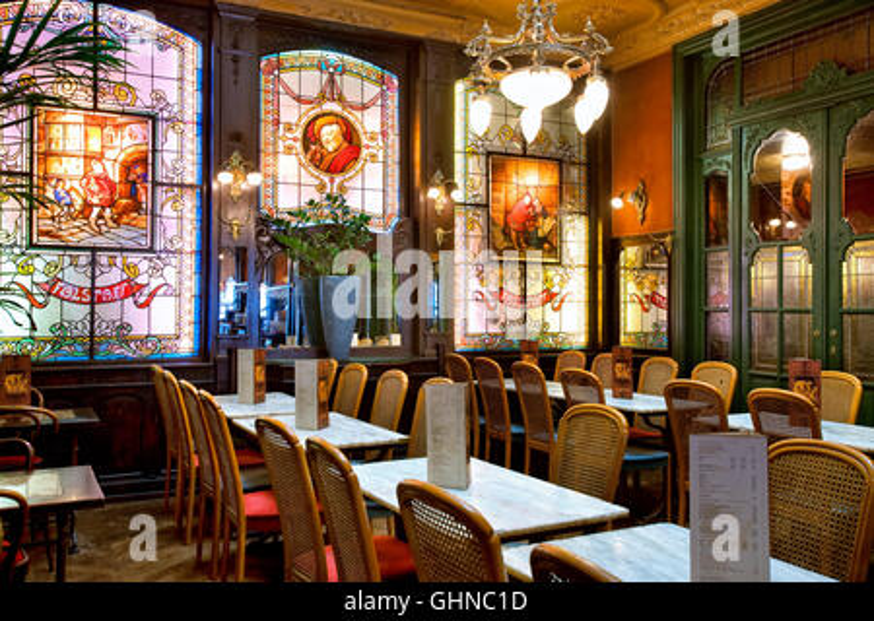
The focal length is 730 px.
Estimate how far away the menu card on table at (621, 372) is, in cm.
495.7
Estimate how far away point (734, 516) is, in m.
1.38
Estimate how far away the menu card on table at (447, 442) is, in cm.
242.2
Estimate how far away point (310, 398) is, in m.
3.67
